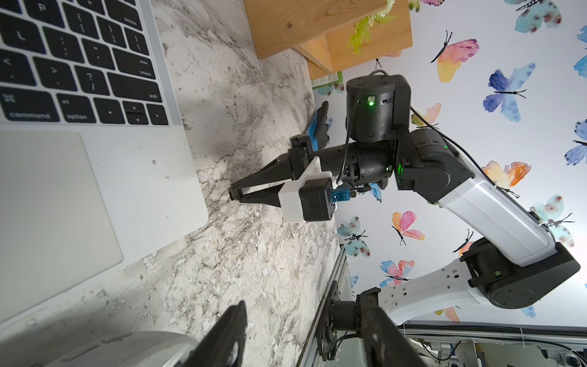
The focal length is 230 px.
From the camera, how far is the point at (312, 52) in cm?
48.3 cm
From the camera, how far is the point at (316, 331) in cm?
47.7 cm
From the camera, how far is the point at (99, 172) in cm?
16.0 cm
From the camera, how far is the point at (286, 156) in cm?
26.3 cm
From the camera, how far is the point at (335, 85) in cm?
77.5 cm
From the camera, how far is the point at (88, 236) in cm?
14.9 cm
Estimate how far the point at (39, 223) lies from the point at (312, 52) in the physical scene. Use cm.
48.4 cm
